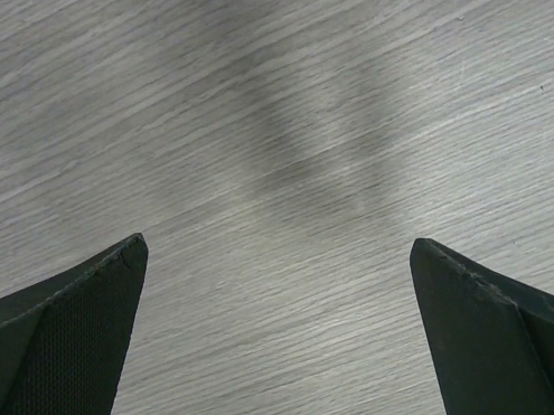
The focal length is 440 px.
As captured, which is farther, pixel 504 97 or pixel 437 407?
pixel 437 407

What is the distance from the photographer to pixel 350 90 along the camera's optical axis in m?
0.16

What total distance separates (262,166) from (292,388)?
4.54 inches

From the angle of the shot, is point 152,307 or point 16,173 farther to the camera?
point 152,307

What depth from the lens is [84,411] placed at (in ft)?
0.35

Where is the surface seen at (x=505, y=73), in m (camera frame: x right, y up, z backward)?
(0.086, 0.050, -0.159)

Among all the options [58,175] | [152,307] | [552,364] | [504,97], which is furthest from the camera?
[152,307]

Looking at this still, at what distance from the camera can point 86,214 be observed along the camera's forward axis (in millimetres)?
189

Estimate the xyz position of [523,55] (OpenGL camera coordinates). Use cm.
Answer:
(9.1, 5.6, -15.6)

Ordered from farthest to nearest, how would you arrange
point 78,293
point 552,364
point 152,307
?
point 152,307 → point 78,293 → point 552,364

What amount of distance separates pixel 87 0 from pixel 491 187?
0.561 feet

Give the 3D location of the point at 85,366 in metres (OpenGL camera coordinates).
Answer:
(-0.045, -0.038, -0.107)

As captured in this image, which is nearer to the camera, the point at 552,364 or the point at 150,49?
the point at 552,364

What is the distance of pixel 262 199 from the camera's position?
0.18 metres

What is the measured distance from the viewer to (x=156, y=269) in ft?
0.65

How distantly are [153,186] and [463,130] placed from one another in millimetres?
127

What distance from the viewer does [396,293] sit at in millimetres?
197

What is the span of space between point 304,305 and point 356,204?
5.4 centimetres

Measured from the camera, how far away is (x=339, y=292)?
0.20m

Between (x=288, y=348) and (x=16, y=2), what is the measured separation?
18.1 cm

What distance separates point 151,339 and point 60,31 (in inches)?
5.47

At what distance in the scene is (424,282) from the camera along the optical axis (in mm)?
137

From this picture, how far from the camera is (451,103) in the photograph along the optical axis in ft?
0.54
